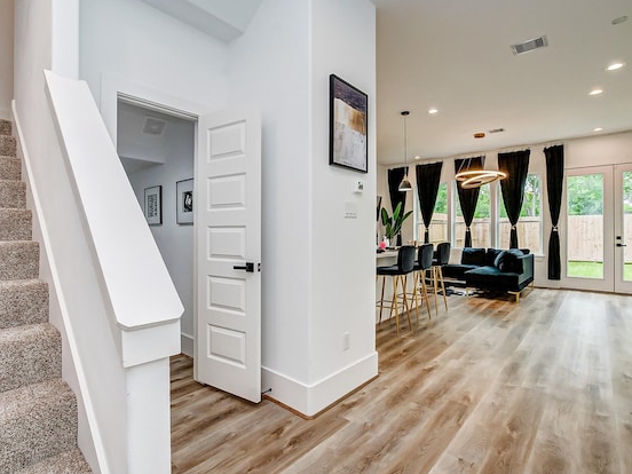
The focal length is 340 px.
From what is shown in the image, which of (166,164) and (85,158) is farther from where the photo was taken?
(166,164)

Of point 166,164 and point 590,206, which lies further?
point 590,206

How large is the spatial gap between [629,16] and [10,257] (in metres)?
4.93

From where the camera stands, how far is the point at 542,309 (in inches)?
200

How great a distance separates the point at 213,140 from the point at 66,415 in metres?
1.92

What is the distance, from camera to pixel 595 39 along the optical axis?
3.26m

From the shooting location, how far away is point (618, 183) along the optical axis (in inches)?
247

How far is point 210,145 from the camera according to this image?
2.57m

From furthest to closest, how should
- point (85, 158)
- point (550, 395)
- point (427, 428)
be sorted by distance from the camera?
1. point (550, 395)
2. point (427, 428)
3. point (85, 158)

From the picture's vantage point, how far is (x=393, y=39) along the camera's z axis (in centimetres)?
329

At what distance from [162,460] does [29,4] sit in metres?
2.85

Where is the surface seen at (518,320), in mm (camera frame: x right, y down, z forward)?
(2715, 1114, 4512)

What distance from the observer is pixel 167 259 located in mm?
3643

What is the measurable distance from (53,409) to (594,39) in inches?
194

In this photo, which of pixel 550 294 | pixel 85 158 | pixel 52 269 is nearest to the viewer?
pixel 85 158

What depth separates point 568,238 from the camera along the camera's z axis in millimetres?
6803

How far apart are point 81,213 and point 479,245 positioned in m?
8.12

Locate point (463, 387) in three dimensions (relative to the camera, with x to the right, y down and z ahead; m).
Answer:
(1.12, 1.15, 2.57)

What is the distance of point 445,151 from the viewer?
7.88 metres

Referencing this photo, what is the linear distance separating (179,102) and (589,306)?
20.8 ft

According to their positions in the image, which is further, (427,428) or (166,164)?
(166,164)

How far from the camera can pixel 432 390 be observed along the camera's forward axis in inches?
98.9

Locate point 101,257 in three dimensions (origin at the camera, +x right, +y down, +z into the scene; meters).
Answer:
(-0.62, 0.06, 0.97)
